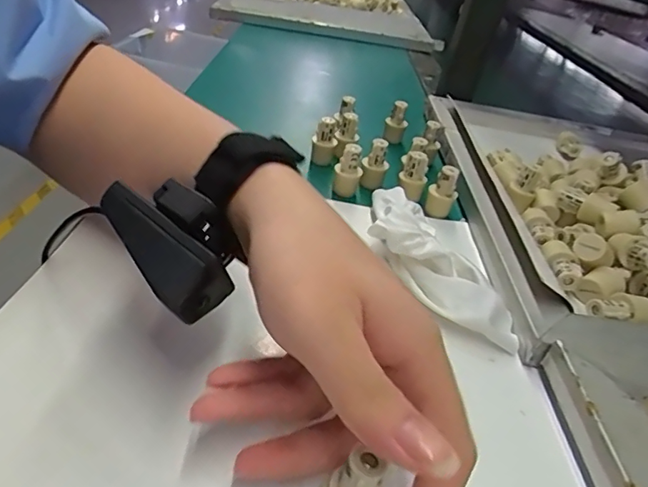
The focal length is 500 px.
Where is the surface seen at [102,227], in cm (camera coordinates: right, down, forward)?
(-15.0, -1.1, 33.3)

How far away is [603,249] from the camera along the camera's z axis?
1.181 feet

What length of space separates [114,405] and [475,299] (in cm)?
20.8

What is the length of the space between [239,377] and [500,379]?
155 millimetres

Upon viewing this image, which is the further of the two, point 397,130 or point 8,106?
point 397,130

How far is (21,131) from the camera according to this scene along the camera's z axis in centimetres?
29.1

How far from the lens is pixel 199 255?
0.205 metres

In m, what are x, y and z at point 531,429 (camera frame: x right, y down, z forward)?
(0.105, 0.094, 0.269)

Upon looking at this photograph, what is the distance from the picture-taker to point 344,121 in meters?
0.480

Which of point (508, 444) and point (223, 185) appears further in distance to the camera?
point (508, 444)

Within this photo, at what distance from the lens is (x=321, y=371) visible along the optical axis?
174 mm

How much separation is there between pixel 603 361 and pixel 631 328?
58mm

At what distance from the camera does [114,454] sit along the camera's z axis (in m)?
0.210

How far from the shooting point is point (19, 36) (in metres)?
0.255

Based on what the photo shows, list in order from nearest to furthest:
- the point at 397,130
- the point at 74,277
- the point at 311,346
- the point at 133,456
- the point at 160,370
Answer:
the point at 311,346
the point at 133,456
the point at 160,370
the point at 74,277
the point at 397,130

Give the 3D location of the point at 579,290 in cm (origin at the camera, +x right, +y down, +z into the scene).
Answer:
(17.4, 3.2, 35.8)

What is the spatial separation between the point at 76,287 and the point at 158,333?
60 millimetres

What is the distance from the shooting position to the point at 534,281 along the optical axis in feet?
1.067

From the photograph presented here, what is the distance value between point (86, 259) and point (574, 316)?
0.983 feet

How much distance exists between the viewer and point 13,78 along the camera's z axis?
252mm

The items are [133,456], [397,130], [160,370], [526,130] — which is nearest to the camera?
[133,456]

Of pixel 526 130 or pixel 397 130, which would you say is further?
pixel 526 130

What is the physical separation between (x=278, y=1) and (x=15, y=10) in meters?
0.823
